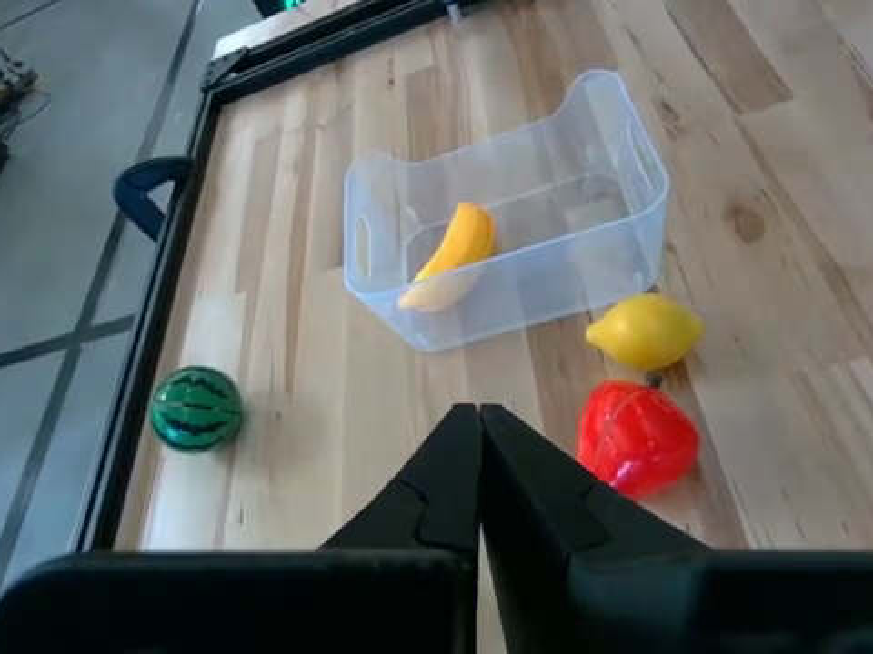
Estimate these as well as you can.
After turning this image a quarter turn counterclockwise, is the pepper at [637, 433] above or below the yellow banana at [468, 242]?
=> Above.
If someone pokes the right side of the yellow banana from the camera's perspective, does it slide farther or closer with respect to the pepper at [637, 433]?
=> Farther.
